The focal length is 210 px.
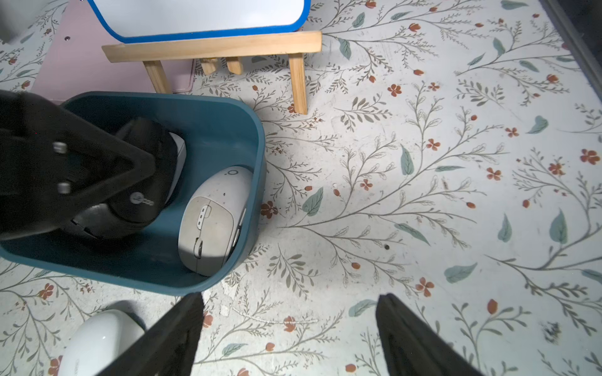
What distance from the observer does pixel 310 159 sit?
249 mm

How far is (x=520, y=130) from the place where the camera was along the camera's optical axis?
23.2 cm

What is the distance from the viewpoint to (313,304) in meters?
0.201

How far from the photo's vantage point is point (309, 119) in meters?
0.266

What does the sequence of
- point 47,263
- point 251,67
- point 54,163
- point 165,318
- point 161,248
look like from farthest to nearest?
point 251,67, point 161,248, point 47,263, point 54,163, point 165,318

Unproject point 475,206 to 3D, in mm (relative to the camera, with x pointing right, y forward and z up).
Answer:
(185, 212, -21)

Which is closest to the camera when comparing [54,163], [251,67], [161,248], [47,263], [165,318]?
[165,318]

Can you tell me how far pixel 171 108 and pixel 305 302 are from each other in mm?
225

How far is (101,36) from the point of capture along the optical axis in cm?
34.1

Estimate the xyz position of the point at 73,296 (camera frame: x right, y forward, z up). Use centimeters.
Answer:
(-23.7, 22.8, -11.4)

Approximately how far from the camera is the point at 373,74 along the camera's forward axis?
0.277 meters

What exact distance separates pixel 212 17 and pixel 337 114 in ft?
0.529

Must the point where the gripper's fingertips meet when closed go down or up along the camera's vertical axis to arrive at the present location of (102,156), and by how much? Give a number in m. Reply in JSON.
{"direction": "up", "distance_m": 0.067}

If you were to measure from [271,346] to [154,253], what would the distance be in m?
0.152

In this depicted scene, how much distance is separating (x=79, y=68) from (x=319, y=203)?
40.9cm

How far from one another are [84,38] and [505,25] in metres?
0.623

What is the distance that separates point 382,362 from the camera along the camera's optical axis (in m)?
0.181

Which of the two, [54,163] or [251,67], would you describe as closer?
[54,163]

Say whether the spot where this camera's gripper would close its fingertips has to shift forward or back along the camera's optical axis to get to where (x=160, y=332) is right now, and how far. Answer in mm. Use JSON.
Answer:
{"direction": "back", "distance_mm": 26}

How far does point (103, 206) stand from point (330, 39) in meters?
0.329

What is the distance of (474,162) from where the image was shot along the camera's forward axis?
226mm

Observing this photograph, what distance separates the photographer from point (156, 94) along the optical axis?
20.9 cm

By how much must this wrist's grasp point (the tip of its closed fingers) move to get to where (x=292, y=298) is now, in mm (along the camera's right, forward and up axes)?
(0, 109, -52)

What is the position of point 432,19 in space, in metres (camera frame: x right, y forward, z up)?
(0.198, 0.296, 0.216)

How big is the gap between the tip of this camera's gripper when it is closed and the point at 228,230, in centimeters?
11.2

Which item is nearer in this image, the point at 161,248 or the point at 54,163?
the point at 54,163

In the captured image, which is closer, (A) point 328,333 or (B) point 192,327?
(B) point 192,327
